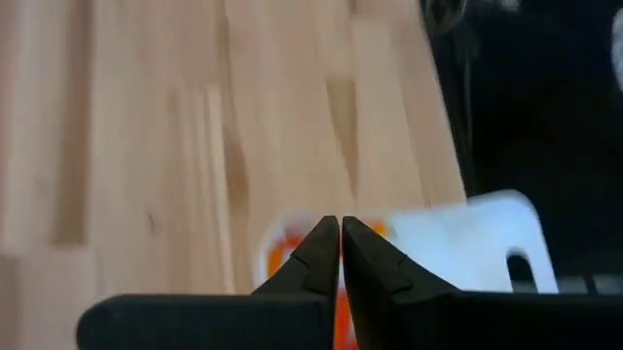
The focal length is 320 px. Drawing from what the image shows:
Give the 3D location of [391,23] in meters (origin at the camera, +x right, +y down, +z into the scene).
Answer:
(0.082, -0.162, 0.330)

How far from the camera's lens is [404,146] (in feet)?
0.97

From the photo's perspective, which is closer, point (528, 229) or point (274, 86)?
point (528, 229)

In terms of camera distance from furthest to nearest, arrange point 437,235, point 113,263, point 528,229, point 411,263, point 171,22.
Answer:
point 437,235
point 171,22
point 528,229
point 113,263
point 411,263

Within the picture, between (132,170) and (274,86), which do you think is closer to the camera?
(132,170)

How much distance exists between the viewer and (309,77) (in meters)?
0.28

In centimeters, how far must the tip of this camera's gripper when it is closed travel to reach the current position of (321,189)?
14.9

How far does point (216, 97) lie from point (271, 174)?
7.4cm

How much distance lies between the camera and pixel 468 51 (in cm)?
31.4

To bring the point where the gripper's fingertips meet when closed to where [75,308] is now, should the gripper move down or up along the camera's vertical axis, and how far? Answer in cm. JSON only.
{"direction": "down", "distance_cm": 5.9}

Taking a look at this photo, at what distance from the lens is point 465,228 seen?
10.50 inches

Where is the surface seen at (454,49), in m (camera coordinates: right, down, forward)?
(0.145, -0.132, 0.323)

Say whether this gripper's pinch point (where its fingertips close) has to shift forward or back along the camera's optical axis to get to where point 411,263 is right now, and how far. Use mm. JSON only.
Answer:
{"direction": "back", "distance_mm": 39}

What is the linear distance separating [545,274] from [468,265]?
0.193 ft

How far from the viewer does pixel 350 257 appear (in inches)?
3.29

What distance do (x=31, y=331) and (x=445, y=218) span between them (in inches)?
11.69

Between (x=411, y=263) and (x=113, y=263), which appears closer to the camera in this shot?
(x=411, y=263)

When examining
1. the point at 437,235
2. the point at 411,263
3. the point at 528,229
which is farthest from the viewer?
the point at 437,235

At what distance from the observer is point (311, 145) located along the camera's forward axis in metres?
0.27

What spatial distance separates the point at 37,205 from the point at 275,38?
0.21 meters

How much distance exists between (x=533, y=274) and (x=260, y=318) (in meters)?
0.26

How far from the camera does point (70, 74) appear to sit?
0.705ft

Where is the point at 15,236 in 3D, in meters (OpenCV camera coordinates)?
(-0.176, 0.035, 0.184)

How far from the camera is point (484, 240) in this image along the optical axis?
254 mm

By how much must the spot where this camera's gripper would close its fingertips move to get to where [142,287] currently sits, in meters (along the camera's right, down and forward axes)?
(-0.119, 0.051, 0.090)

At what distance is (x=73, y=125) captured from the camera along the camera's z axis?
8.19 inches

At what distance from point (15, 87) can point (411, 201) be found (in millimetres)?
304
